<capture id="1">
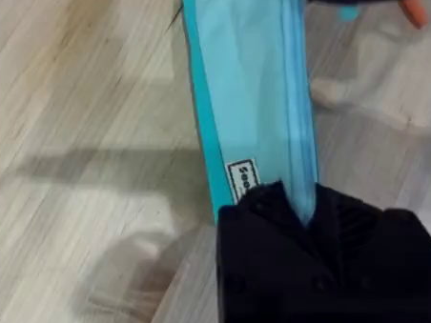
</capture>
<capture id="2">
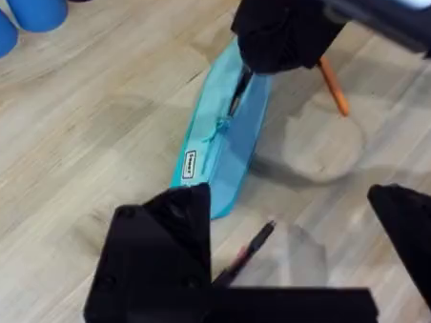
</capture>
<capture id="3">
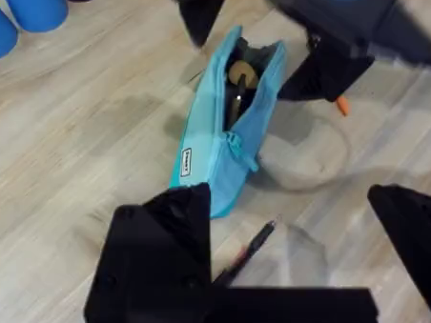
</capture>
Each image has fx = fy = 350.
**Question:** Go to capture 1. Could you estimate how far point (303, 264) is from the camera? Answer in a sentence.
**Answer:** The distance from the camera to point (303, 264) comes out to 13.1 cm.

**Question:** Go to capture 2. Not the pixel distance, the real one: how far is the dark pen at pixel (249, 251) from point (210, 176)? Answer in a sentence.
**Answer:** The straight-line distance between the dark pen at pixel (249, 251) and point (210, 176) is 11.5 cm.

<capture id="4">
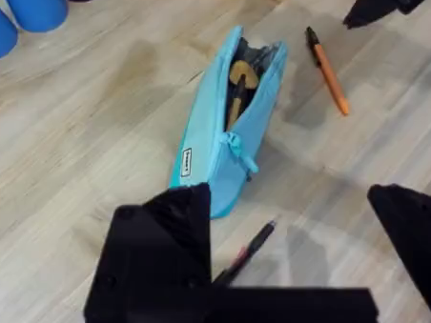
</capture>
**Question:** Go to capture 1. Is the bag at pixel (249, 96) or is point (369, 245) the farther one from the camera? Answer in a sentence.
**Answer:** Ranking the bag at pixel (249, 96) and point (369, 245) by depth, the farther comes out as the bag at pixel (249, 96).

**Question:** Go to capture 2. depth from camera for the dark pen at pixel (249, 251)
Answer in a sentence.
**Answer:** In camera coordinates, the dark pen at pixel (249, 251) has a depth of 40.1 cm.

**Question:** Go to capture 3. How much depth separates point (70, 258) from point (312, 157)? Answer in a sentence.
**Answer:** The front-to-back separation from point (70, 258) back to point (312, 157) is 6.4 cm.

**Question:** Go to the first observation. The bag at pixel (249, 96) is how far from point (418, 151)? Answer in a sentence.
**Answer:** distance from point (418, 151) to the bag at pixel (249, 96) is roughly 18.2 cm

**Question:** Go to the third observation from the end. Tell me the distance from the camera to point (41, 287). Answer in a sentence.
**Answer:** The distance from the camera to point (41, 287) comes out to 37.6 cm.

